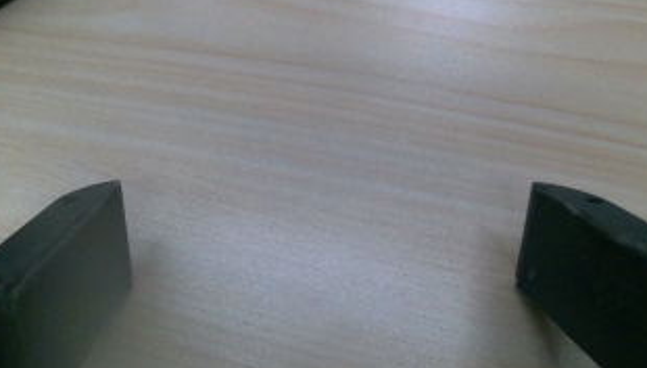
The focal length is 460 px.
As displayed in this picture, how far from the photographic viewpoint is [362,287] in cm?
10.7

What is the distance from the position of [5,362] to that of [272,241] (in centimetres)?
6.2

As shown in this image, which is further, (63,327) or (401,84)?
(401,84)

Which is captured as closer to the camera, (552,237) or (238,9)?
(552,237)

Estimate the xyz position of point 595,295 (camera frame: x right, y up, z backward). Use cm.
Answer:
(4.3, -1.8, -7.6)

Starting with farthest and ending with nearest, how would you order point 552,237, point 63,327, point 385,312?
1. point 385,312
2. point 552,237
3. point 63,327

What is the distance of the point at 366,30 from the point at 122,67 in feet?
0.24

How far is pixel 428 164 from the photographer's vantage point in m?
0.12

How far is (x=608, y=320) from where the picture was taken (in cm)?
7.5

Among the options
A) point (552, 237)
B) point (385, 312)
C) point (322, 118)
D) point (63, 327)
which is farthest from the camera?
point (322, 118)

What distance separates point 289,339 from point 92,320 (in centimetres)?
4.3

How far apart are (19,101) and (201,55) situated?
2.07 inches

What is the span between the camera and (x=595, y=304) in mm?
77

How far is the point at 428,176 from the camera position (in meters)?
0.12

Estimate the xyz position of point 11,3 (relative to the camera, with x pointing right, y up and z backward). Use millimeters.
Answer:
(-99, 58, -134)

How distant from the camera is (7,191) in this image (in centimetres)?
10.8

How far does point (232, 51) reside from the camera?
133 millimetres

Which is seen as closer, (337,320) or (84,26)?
(337,320)

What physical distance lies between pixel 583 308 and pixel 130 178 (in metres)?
0.10

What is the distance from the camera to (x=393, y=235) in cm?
11.3

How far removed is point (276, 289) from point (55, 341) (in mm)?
51

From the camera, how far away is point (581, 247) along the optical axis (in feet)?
0.26

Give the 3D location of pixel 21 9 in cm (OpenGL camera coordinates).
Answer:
(-9.5, 5.5, -13.4)
